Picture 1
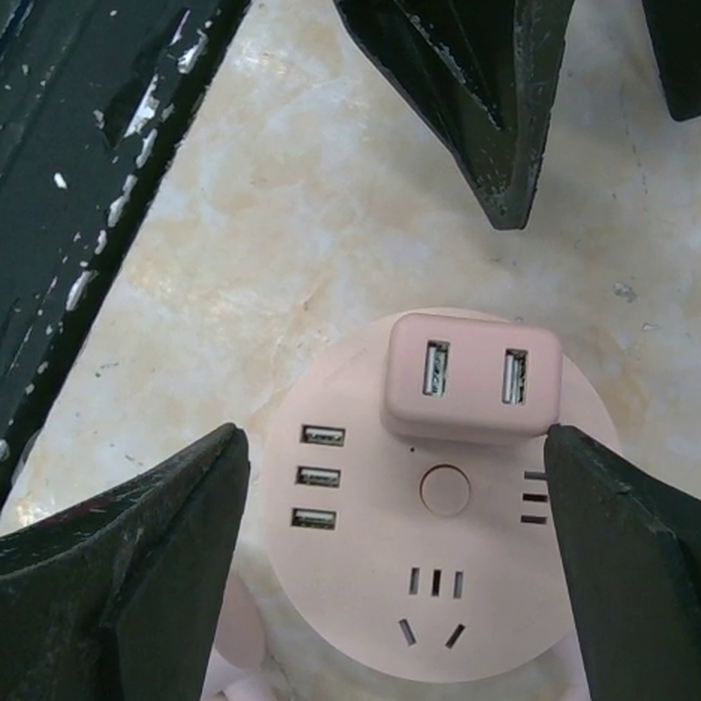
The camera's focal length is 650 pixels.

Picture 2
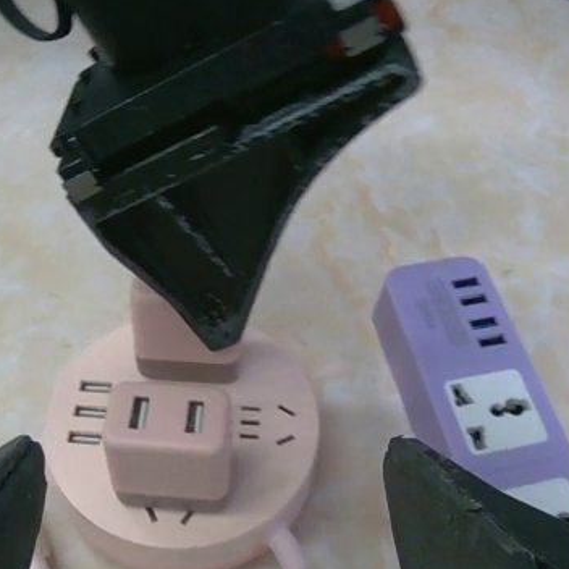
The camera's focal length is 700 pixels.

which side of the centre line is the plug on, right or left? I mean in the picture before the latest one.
right
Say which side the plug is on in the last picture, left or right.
left
